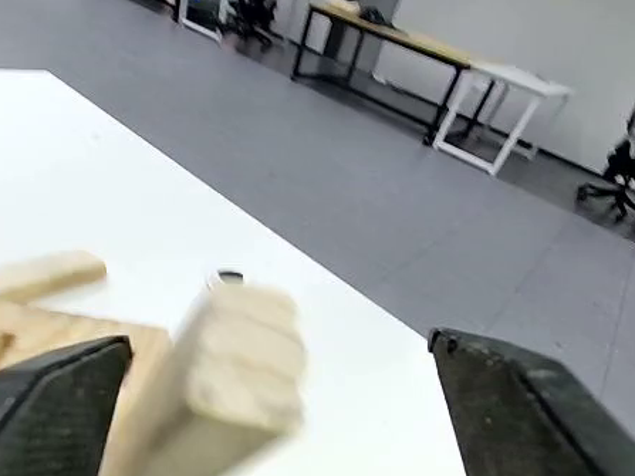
From the lens, the surface at (100, 405) is about 0.08 m away.
The depth of the surface at (281, 243) is 0.53 m.
The range from the camera to the surface at (154, 155) is 0.63 m.
The Euclidean distance from the surface at (154, 155) to the surface at (281, 243) measures 0.25 m.
Along the camera's viewing axis, the surface at (524, 404) is 0.06 m out.
Measured from the camera, the surface at (41, 459) is 0.06 m away.
The estimated depth of the surface at (598, 456) from the camera is 0.05 m.
The surface at (43, 83) lies at roughly 0.72 m from the camera.
